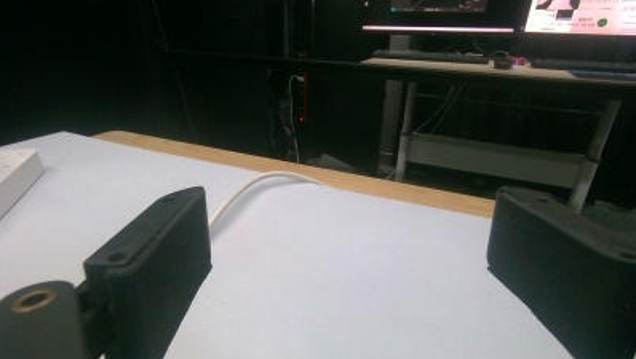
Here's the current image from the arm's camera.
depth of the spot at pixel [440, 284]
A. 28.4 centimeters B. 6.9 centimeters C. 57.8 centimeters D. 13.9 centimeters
A
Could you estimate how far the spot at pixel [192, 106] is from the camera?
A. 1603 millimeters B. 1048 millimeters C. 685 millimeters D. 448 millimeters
A
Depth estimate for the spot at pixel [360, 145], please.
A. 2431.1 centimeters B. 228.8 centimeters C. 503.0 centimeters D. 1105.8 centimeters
B
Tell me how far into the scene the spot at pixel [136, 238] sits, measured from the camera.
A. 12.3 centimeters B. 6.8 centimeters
B
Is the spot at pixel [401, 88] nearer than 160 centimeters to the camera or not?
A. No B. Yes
A
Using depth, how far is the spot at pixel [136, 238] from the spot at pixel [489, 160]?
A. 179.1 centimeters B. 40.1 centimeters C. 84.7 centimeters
A
